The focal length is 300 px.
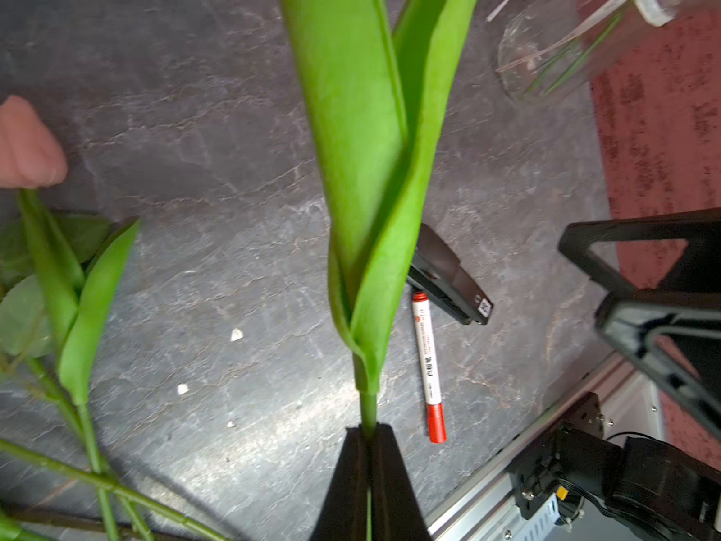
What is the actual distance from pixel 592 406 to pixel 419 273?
0.36 metres

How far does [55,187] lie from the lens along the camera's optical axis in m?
0.20

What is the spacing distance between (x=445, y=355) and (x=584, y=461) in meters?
0.21

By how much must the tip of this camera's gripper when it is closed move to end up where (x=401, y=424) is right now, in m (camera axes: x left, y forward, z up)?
(-0.039, 0.209, -0.095)

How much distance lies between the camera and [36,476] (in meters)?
0.19

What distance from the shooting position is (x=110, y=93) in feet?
0.68

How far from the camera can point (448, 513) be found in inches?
12.88

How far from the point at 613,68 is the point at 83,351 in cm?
76.3

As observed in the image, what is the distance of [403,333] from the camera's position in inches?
12.14

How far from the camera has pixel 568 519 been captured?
42.1 cm

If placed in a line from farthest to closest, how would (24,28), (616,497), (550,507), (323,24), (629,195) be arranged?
(629,195) → (550,507) → (616,497) → (24,28) → (323,24)

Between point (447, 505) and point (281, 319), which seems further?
point (447, 505)

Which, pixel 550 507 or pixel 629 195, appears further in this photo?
pixel 629 195

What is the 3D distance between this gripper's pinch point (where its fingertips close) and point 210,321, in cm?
17.9

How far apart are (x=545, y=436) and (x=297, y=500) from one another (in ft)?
1.07

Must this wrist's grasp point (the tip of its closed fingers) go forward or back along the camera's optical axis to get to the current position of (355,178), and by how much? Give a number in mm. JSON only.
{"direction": "back", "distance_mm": 40}

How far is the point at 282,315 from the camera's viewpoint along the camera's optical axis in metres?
0.26

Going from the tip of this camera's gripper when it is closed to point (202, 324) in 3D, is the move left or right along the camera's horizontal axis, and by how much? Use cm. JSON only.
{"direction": "left", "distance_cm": 12.0}

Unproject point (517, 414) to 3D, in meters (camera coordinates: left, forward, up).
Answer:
(-0.202, 0.385, -0.172)

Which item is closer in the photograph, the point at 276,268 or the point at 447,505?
the point at 276,268

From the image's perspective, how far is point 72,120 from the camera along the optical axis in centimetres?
20.0

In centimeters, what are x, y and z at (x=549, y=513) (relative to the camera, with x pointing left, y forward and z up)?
(-25.8, 40.7, -30.9)

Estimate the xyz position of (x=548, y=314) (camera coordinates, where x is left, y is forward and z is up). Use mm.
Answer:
(-264, 419, -58)

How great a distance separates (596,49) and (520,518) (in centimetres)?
51.6

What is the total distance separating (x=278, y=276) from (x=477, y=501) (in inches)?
12.99

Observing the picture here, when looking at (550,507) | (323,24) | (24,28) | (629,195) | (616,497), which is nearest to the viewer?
(323,24)

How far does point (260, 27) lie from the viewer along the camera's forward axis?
25.3 cm
